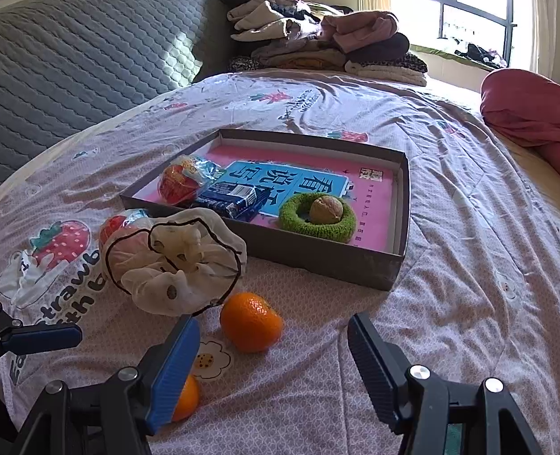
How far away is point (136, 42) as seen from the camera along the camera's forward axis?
76.1 centimetres

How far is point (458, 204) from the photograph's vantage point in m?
0.296

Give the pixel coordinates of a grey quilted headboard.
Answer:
[47,68]

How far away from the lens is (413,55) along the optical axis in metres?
1.012

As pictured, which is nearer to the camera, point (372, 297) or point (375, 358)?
point (375, 358)

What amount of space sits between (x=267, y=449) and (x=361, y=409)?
61mm

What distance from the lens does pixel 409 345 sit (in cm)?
16.3

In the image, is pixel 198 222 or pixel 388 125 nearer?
pixel 198 222

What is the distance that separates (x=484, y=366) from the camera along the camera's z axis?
0.448 ft

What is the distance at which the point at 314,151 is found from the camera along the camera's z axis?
0.402 m

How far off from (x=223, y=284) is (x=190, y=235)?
48mm

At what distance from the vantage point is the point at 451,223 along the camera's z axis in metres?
0.273

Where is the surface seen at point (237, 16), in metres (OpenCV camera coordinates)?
(-0.224, -1.155, 1.152)

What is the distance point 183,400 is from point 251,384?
0.147 ft

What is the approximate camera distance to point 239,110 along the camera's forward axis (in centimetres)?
59.4

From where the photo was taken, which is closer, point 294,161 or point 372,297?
point 372,297

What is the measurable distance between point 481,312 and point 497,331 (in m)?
0.024

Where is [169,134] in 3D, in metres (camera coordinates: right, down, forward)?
(-0.226, -0.196, 0.512)
